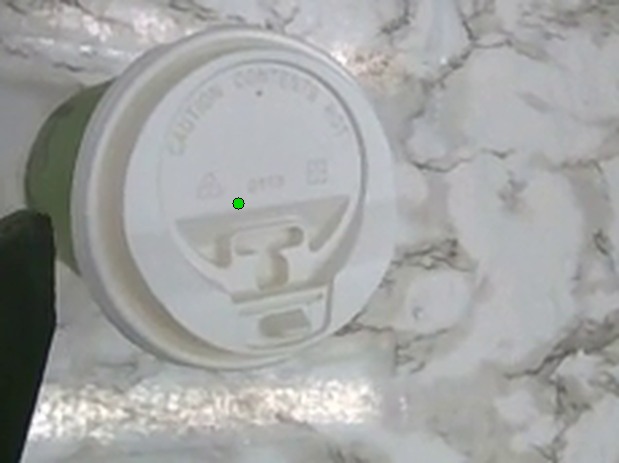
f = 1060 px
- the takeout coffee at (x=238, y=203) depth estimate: 26.4 centimeters.
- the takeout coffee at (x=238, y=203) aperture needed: 8.5 centimeters.
